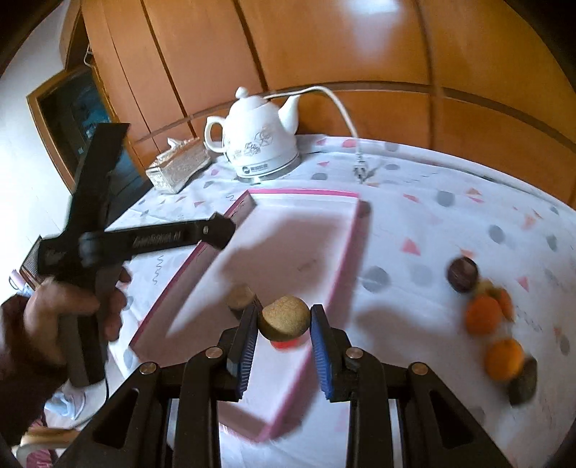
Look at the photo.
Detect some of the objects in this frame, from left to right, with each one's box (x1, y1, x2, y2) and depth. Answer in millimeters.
1. white pink tray: [130, 189, 359, 441], 284 mm
2. tissue box: [145, 138, 210, 194], 514 mm
3. white electric kettle: [204, 87, 300, 181], 375 mm
4. brown cylindrical object: [226, 284, 262, 320], 216 mm
5. red round object: [270, 338, 301, 350], 192 mm
6. dark purple fruit: [447, 257, 479, 293], 174 mm

